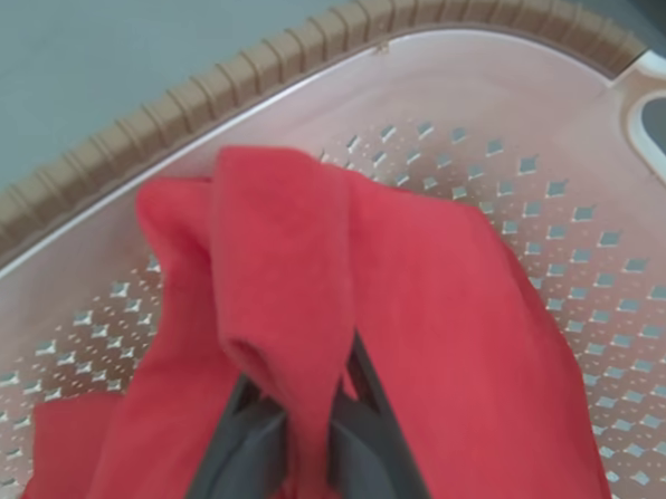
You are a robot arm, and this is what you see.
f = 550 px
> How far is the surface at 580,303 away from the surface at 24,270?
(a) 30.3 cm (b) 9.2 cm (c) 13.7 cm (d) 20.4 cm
(d) 20.4 cm
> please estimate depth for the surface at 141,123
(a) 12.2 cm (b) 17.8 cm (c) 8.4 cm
(a) 12.2 cm
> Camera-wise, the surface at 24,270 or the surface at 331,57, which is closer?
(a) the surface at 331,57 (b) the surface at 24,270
(b) the surface at 24,270
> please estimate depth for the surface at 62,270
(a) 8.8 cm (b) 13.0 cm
(b) 13.0 cm
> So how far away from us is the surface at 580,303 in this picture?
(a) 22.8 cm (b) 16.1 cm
(a) 22.8 cm
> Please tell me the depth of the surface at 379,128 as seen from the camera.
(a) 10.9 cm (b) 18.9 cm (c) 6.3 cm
(b) 18.9 cm
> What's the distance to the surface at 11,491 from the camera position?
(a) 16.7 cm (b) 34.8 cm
(a) 16.7 cm
